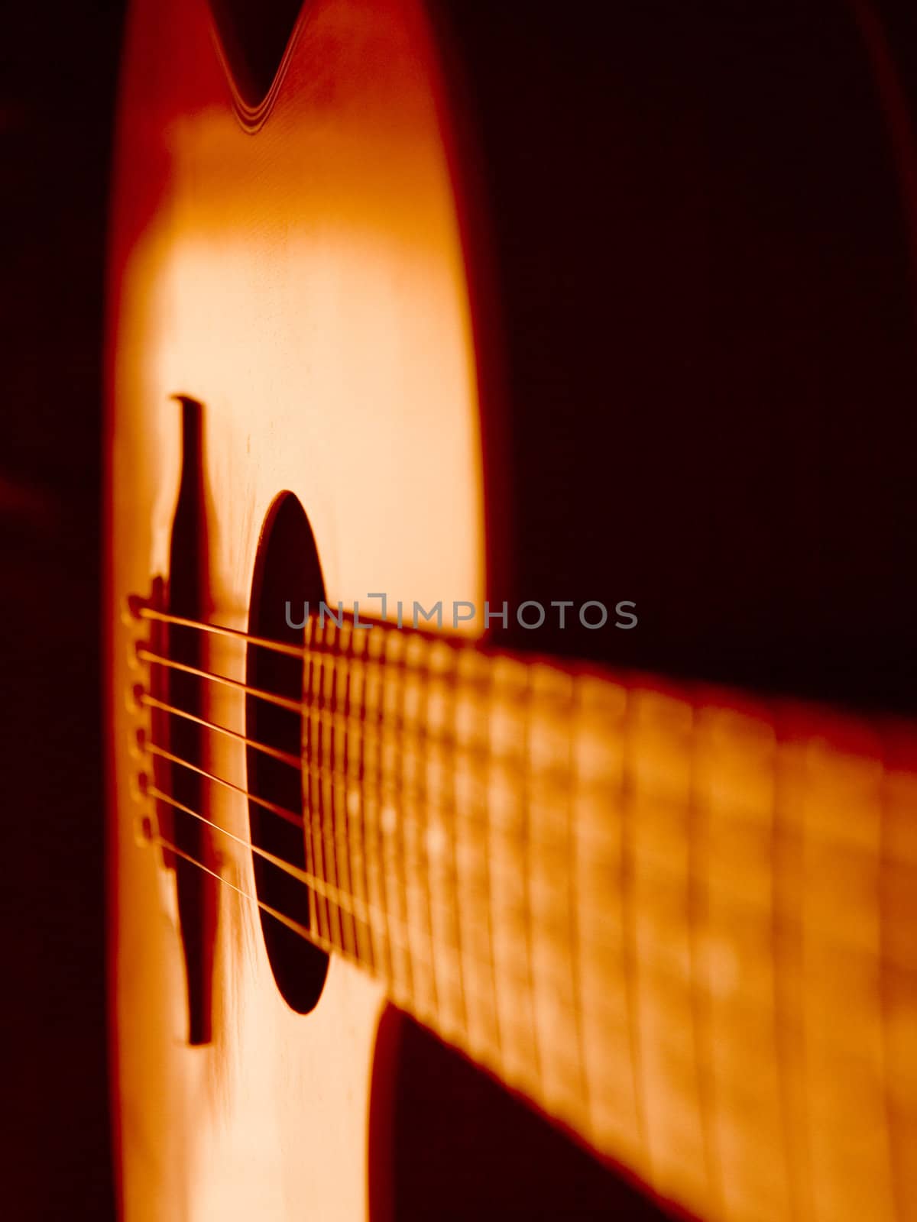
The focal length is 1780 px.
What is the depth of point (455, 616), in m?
0.244
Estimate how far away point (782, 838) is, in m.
0.172
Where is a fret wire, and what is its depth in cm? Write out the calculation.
Pixel: (630, 950)
Edge pixels: (626, 704), (652, 1181)
Span in the image = √((652 − 626)² + (1181 − 704)²) = 478 px
Actual span ≈ 5.2 cm
Distance from the camera = focal length × actual span / span in the image = 1780 × 5.2 / 478 = 19.4 cm
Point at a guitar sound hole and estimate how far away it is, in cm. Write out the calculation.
Pixel: (283, 735)
Edge pixels: (279, 496), (290, 1006)
Span in the image = √((290 − 279)² + (1006 − 496)²) = 510 px
Actual span ≈ 9.8 cm
Distance from the camera = focal length × actual span / span in the image = 1780 × 9.8 / 510 = 34.2 cm
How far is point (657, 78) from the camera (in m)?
0.255
